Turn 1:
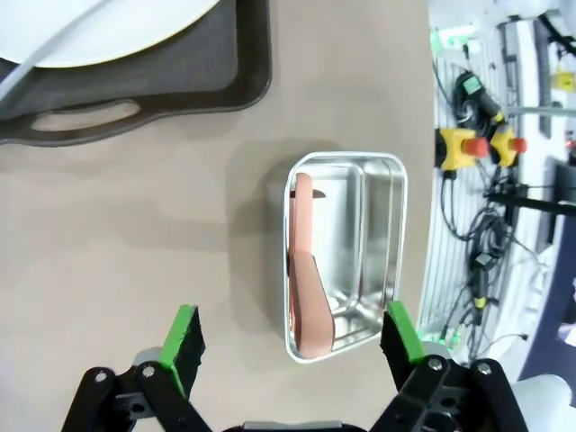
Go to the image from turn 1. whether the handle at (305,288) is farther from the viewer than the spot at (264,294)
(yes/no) No.
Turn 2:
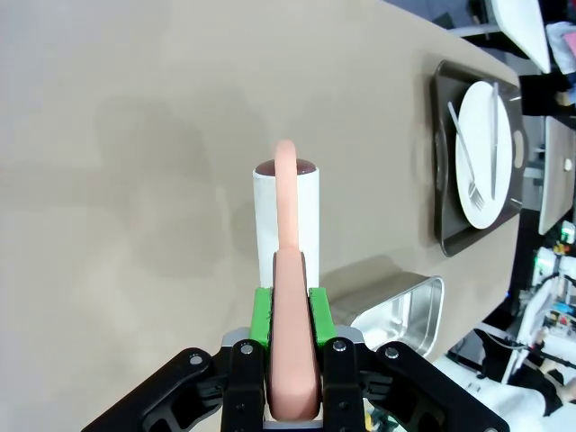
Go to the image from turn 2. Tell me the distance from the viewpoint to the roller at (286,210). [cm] 16.5
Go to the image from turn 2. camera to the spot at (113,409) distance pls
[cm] 7.3
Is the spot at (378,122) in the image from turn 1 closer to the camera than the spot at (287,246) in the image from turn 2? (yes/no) No.
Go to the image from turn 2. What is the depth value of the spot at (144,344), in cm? 25.1
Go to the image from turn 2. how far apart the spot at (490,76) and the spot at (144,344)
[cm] 65.7
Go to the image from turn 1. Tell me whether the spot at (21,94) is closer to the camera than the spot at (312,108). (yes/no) Yes.
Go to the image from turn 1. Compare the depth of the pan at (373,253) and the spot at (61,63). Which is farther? pan at (373,253)
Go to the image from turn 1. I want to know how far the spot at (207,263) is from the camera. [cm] 27.3
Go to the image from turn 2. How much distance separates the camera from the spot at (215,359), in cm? 10.4
